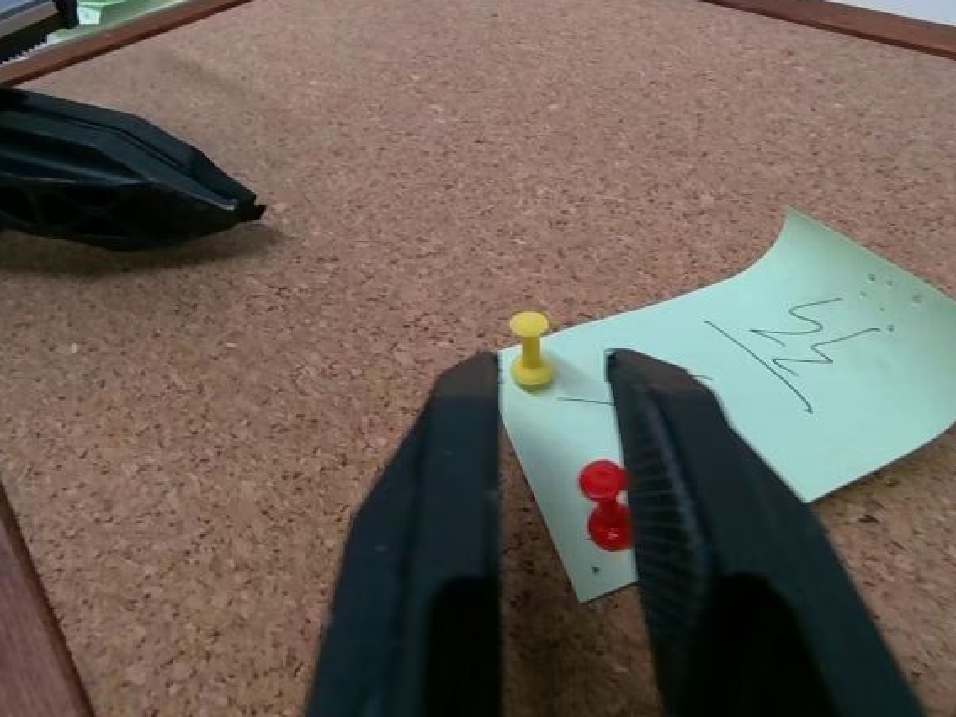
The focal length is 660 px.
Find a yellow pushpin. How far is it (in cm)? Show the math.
Location: (532, 350)
Endpoints: (528, 311), (533, 389)
Size in the image = sqrt((533 - 528)^2 + (389 - 311)^2) = 78 px
True size: about 1.4 cm
Depth = focal length * true size / size in the image = 660 * 1.4 / 78 = 11.8 cm
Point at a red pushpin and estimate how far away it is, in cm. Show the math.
Location: (603, 502)
Endpoints: (600, 460), (608, 550)
Size in the image = sqrt((608 - 600)^2 + (550 - 460)^2) = 90 px
True size: about 1.3 cm
Depth = focal length * true size / size in the image = 660 * 1.3 / 90 = 9.5 cm
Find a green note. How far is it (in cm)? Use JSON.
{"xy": [801, 366], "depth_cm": 11.7}
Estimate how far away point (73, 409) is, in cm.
12.7
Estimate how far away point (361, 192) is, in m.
0.172
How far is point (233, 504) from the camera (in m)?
0.108
